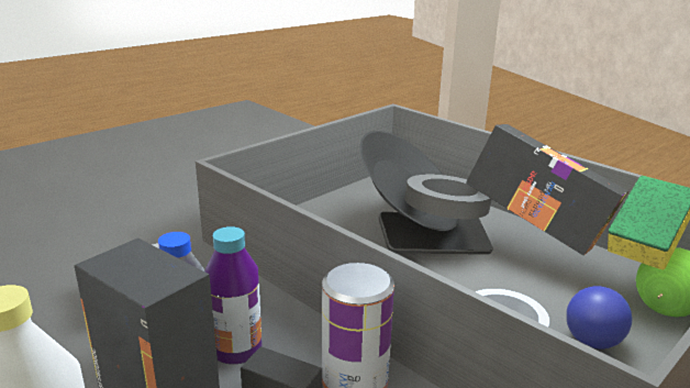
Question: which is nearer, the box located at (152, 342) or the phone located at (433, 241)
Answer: box

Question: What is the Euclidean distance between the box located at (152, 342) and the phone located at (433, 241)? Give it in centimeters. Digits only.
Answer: 44.8

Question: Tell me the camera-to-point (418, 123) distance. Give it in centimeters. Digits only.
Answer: 104.6

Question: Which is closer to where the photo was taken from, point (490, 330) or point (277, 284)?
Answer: point (490, 330)

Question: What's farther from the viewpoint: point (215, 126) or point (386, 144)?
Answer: point (215, 126)

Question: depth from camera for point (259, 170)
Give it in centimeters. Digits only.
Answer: 90.0

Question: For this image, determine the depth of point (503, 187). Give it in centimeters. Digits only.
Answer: 79.2

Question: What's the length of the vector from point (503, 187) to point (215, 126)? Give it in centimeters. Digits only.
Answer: 72.6

